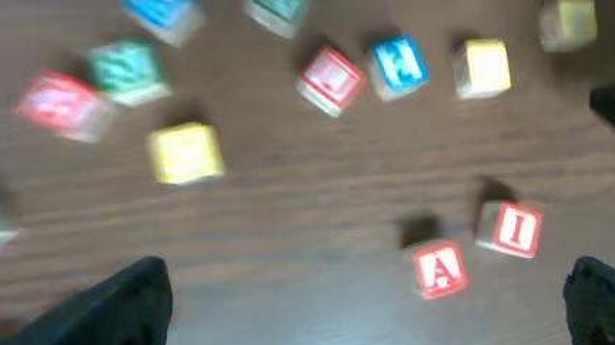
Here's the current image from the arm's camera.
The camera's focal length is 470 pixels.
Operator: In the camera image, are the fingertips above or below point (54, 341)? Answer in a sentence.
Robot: In the camera image, the fingertips are above point (54, 341).
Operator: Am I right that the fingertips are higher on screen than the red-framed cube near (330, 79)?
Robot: No.
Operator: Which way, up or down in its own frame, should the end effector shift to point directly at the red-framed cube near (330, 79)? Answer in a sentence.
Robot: The gripper should go down.
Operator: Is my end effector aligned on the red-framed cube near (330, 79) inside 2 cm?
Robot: no
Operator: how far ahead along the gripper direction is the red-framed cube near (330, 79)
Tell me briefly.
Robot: Looks like 21.6 cm.
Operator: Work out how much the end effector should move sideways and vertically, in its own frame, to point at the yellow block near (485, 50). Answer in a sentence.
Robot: You'd move 8.8 cm right and 3.0 cm down.
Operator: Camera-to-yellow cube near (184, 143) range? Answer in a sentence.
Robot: That's 27.9 cm.
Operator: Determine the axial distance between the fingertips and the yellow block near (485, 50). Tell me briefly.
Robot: 25.1 cm forward.
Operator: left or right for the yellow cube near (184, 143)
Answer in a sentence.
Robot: That's left.
